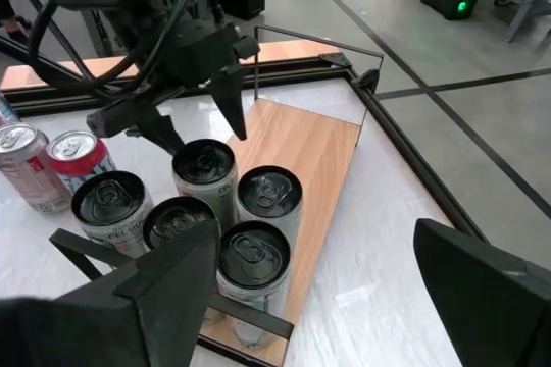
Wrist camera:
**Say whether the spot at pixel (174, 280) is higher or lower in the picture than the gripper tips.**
lower

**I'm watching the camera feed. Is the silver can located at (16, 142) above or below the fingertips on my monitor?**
above

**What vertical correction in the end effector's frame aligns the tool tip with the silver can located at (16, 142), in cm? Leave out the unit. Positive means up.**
-3.8

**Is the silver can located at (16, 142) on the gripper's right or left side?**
left

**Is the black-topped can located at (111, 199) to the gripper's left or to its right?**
left

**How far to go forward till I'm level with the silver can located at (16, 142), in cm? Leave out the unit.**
28.9

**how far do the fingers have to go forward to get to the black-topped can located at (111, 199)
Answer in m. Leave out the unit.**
0.143

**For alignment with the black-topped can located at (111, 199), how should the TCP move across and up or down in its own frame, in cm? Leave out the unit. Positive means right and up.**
[-15.1, -4.9]

